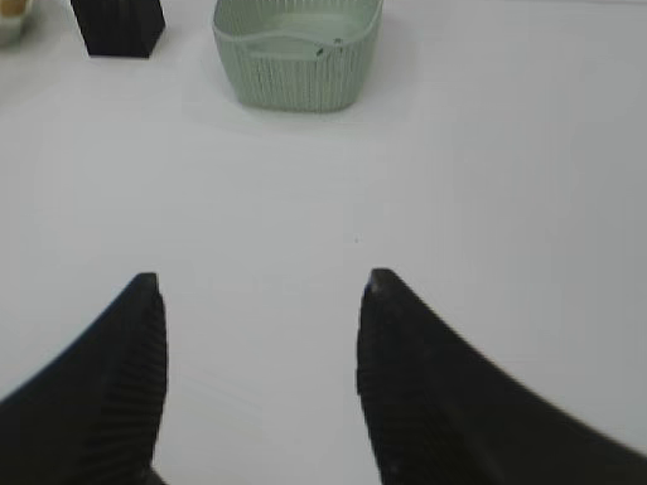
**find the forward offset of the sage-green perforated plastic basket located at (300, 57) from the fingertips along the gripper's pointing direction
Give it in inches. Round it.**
17

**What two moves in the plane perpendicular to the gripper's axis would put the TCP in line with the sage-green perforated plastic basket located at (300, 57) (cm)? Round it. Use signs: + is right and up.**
(4, -7)

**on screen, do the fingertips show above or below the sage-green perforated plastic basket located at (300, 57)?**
below

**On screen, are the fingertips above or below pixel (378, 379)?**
above

